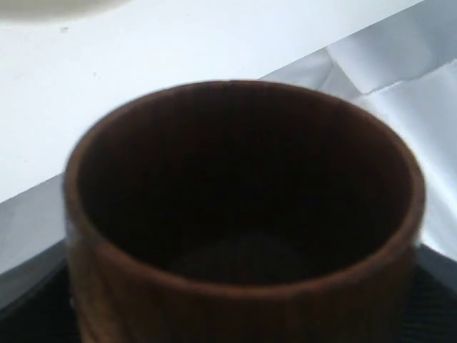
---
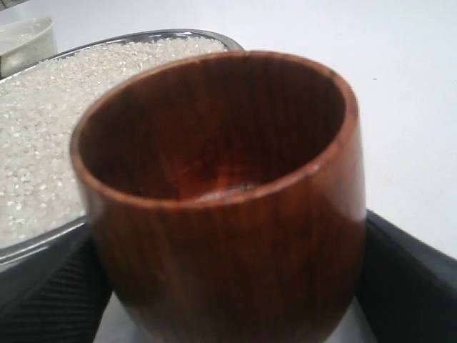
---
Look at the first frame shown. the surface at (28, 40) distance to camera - 21.9 cm.
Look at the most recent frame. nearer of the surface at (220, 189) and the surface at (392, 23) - The surface at (220, 189).
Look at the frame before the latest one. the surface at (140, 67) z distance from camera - 30.9 cm.
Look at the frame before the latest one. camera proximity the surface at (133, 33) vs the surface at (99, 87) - The surface at (133, 33).
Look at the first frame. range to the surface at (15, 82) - 24.8 cm.
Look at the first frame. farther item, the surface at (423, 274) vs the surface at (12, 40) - The surface at (12, 40).
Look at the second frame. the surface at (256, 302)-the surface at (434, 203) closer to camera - The surface at (256, 302).
